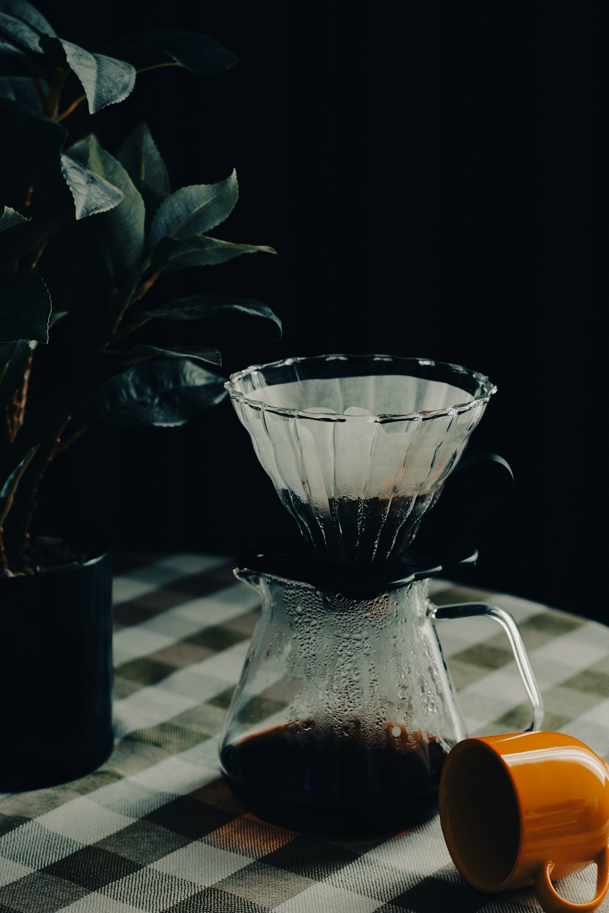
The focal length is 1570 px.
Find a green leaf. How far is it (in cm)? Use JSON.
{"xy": [122, 213], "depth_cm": 70.2}
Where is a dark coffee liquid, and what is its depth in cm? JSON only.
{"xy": [336, 777], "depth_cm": 67.8}
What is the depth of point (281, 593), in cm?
69.9
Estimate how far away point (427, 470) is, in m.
0.673
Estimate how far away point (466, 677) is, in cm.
84.5
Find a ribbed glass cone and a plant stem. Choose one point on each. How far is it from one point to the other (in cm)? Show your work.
Ribbed glass cone: at (358, 443), depth ≈ 65.5 cm
Plant stem: at (38, 480), depth ≈ 74.5 cm
Difference in the image plane ≈ 15.0 cm
Depth difference = 74.5 − 65.5 = 9.0 cm
Straight-line distance = √(difference in the image plane² + depth difference²) = √(15.0² + 9.0²) = 17.5 cm
